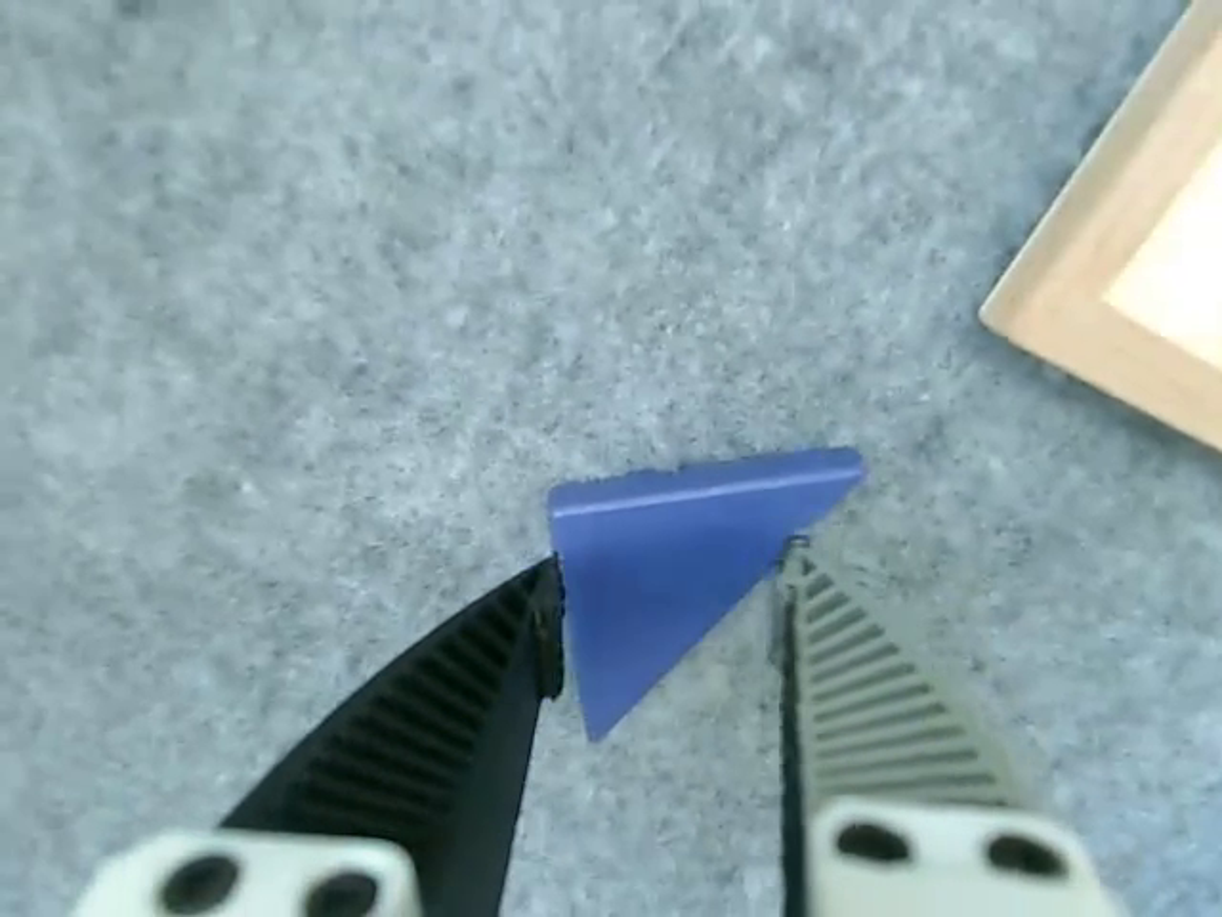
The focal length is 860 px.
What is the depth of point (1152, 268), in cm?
12.2
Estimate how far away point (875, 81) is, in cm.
10.9
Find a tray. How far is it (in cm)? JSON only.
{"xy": [1091, 270], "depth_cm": 11.4}
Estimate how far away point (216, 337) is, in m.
0.11
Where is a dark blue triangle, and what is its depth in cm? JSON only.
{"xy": [669, 556], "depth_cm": 12.9}
